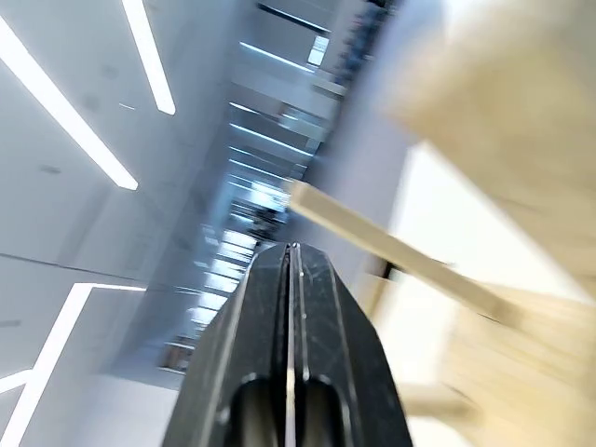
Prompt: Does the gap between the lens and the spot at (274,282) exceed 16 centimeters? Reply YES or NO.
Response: NO

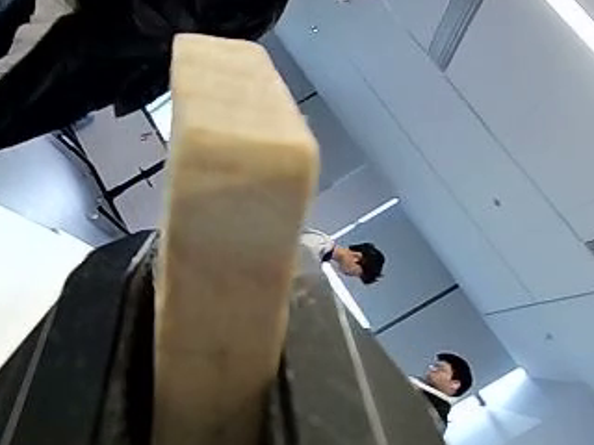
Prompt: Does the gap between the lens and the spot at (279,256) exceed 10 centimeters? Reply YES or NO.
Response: NO

